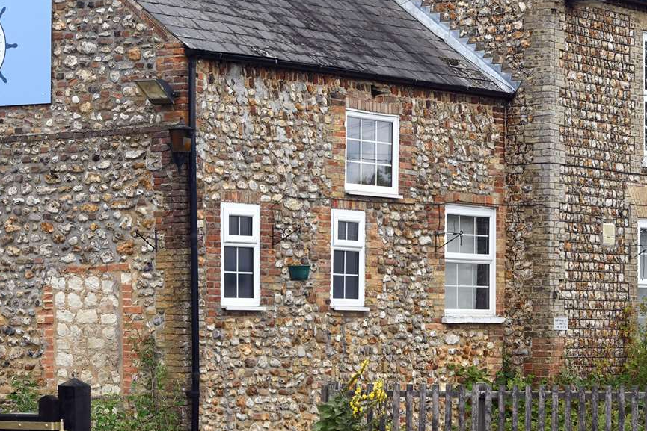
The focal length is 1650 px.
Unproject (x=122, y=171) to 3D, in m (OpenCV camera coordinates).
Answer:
(-2.33, -0.51, 19.31)

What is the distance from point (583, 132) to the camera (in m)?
23.3

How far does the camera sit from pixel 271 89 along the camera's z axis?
64.8ft

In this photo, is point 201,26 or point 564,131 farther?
point 564,131

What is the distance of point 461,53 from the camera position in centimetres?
2358

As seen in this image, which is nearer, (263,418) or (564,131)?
(263,418)

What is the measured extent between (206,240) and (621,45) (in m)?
8.21

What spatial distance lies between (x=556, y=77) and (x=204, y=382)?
7264mm

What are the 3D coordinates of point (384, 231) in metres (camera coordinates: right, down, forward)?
(0.77, 0.21, 21.10)

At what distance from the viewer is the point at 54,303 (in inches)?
780

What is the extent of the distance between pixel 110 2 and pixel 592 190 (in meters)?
7.73

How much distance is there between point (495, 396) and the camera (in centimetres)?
1744

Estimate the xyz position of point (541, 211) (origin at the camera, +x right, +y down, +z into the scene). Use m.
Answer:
(3.01, -0.06, 22.71)

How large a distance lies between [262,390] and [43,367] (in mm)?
2668

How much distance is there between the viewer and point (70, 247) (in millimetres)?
19699

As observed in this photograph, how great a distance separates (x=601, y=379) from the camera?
22878 millimetres

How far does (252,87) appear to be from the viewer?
1952cm

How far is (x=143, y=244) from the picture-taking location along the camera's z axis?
749 inches

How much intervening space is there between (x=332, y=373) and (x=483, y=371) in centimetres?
305

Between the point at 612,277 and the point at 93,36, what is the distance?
8461 mm
